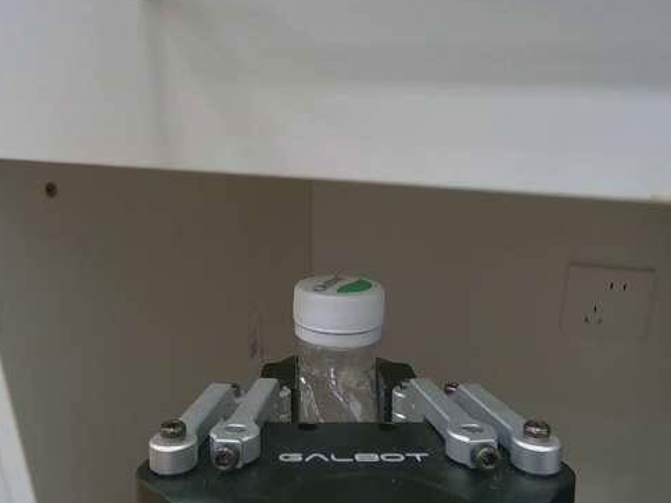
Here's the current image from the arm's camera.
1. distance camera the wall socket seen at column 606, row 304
21.9 inches
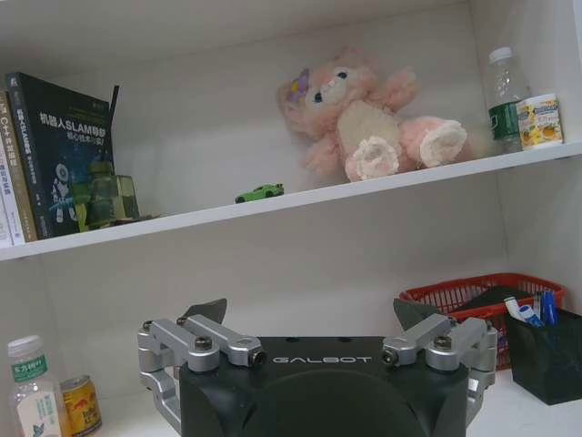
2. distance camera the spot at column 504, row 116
23.2 inches
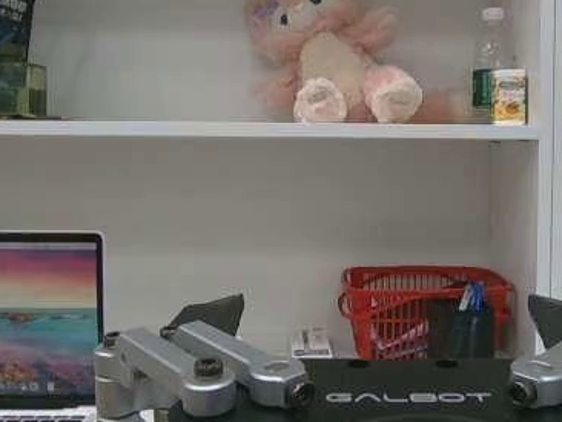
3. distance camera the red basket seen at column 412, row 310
33.2 inches
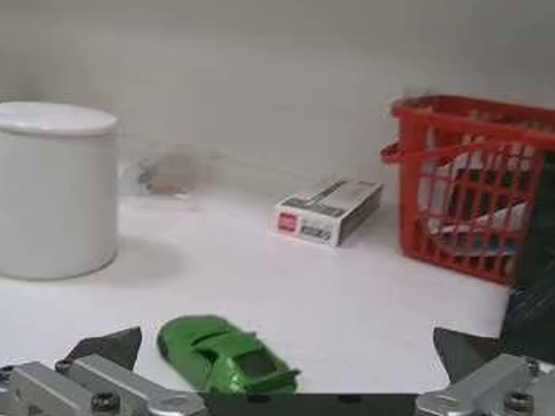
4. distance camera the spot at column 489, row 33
22.5 inches
